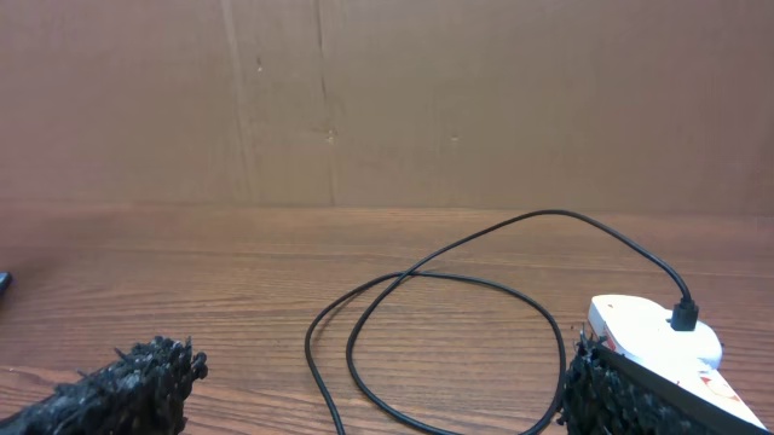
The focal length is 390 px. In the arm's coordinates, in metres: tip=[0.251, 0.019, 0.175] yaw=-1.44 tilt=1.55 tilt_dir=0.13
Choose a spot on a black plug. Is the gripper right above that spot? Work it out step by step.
Black plug: at (686, 309)
Where the gripper would land: below the image
Gap right in the image ≈ 0.208 m
Gap up in the image ≈ 0.150 m
Image right, in the arm's axes = (cos(yaw), sin(yaw)) = (cos(-1.44), sin(-1.44)) = (0.130, -0.991)
Image up, in the arm's axes = (-sin(yaw), cos(yaw)) = (0.991, 0.130)
Move = gap right * image right + gap up * image up = 0.208 * (0.130, -0.991) + 0.150 * (0.991, 0.130) = (0.176, -0.187) m
New position = tip + move = (0.251, 0.019) + (0.176, -0.187) = (0.427, -0.168) m
Length of the move = sqrt(0.176^2 + (-0.187)^2) = 0.257 m
Lined up (within 0.02 m)? 0.257 >= 0.02, so no
